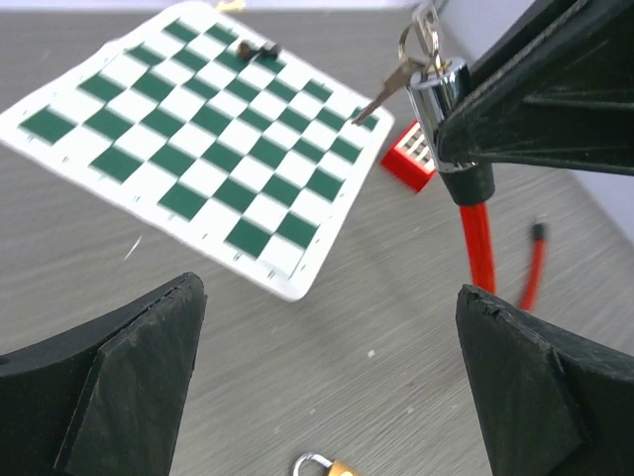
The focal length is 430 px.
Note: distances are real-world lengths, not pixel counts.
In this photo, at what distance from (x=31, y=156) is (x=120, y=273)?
145 mm

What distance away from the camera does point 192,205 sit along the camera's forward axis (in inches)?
17.11

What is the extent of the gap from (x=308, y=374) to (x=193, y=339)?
26.3cm

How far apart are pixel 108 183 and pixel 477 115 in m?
0.368

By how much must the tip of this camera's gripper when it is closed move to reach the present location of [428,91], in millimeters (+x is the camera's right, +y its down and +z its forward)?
(37, -75, 12)

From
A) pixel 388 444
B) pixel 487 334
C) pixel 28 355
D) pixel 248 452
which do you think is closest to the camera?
pixel 28 355

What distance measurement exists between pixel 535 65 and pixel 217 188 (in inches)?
14.17

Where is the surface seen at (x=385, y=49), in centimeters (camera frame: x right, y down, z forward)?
(11.6, -31.5, 70.7)

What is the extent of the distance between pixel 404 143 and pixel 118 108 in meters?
0.333

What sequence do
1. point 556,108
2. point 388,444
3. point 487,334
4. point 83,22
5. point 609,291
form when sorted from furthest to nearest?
point 609,291
point 83,22
point 388,444
point 556,108
point 487,334

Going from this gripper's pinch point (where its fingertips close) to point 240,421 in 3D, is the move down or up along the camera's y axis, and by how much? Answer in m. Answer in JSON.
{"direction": "down", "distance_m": 0.129}

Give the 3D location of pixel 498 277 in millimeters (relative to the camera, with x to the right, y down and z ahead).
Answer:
(226, 49, 518)

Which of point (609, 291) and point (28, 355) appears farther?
point (609, 291)

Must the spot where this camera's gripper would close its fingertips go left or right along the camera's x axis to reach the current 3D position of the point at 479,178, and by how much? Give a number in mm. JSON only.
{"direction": "right", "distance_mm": 64}

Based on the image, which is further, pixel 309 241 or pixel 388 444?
pixel 309 241

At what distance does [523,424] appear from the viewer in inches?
3.70

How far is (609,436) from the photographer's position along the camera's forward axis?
0.064 metres

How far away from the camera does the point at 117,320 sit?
104mm

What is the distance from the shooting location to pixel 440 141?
16.6cm

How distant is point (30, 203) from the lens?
0.386m

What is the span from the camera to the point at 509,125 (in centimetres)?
15.6

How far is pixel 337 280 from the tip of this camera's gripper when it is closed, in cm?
29.7

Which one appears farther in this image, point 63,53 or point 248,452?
point 63,53

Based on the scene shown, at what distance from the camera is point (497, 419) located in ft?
0.357

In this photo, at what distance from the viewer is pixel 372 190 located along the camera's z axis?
526 mm

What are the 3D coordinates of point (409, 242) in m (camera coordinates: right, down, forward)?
(0.110, 0.005, 0.501)

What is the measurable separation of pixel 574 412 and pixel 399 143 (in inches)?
19.44
